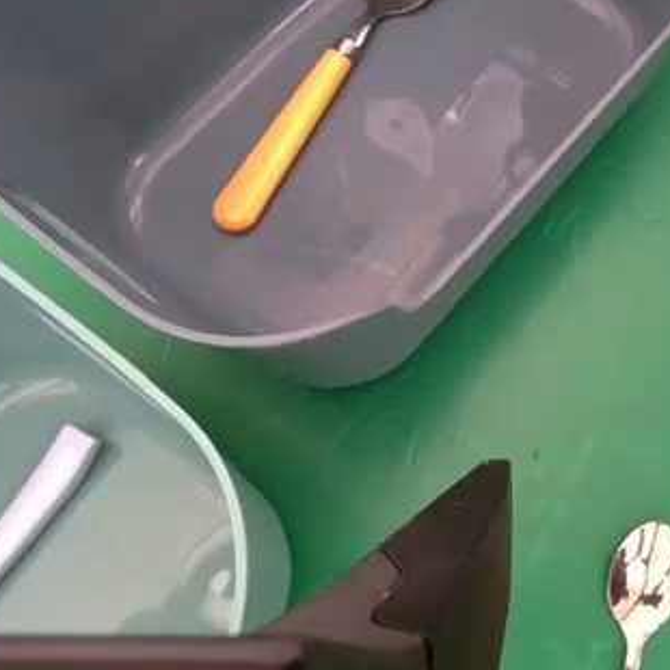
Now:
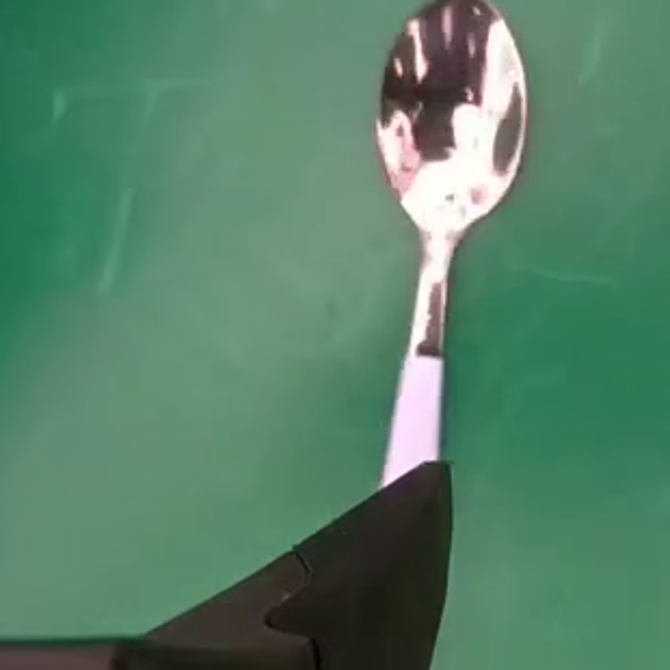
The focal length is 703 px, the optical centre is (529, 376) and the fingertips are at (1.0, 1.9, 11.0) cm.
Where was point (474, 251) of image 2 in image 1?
[656, 645]
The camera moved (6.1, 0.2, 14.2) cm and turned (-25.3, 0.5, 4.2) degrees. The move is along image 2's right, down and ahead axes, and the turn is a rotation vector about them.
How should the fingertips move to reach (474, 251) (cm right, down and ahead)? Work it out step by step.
Match in image 1: (656, 645)
Lens distortion: small
With the camera's turn undone = (656, 645) rotated by (25.3, -0.5, -4.2) degrees = (649, 313)
Parallax in x = 649 - 474 = 175 px
Pixels from centre = 649 - 529 = 120 px
Depth = (focal length * move right - pixels from centre * move ahead) / parallax = (703 * 6.1 - 120 * 14.2) / 175 = (4288.3 - 1704) / 175 = 2584.3 / 175 = 14.8 cm
Right of the camera = (x - centre x) * depth / focal length = (474 - 529) * 14.8 / 703 = -1.2 cm
Down from the camera = (y - centre y) * depth / focal length = (251 - 376) * 14.8 / 703 = -2.6 cm
From the fingertips = (right, down, depth) - fingertips = (-1.2, -2.6, 14.8) - (1.0, 1.9, 11.0) = (-2.2, -4.5, 3.8) cm
Between the fingers? no
